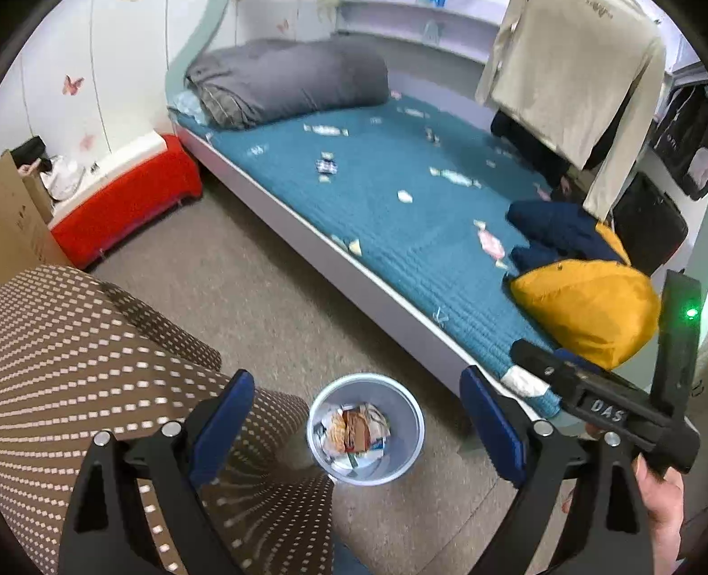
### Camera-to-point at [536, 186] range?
92.0 centimetres

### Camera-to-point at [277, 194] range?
68.8 centimetres

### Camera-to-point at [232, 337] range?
88.1 centimetres

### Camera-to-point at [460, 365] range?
50.5 centimetres

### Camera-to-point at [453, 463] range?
71.0 centimetres

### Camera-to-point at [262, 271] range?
104.8 centimetres

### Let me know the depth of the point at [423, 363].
60.1 centimetres

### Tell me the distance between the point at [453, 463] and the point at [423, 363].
43.0 centimetres

